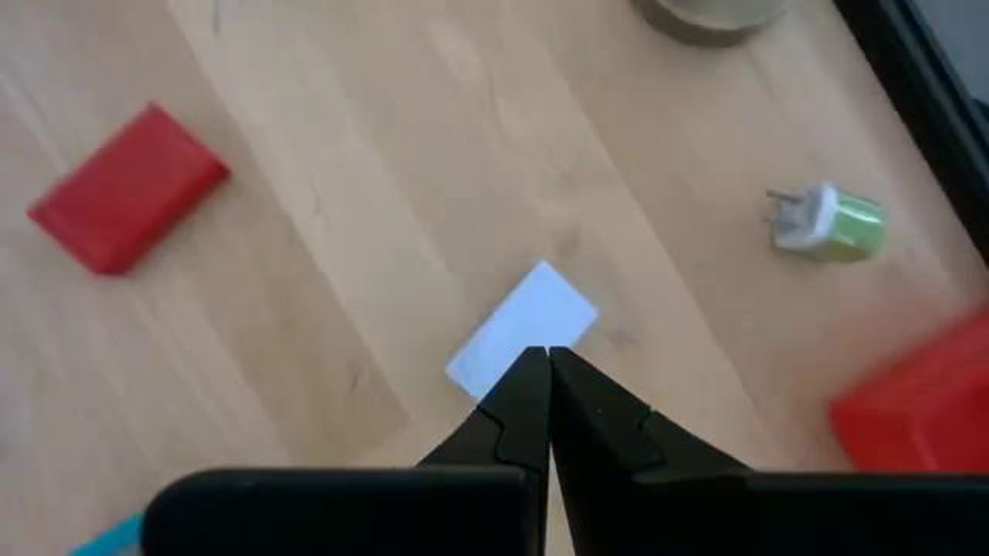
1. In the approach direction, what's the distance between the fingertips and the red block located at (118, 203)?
approx. 9.1 cm
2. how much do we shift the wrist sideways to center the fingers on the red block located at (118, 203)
15.5 cm left
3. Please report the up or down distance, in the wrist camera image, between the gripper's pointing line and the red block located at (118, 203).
1.7 cm up
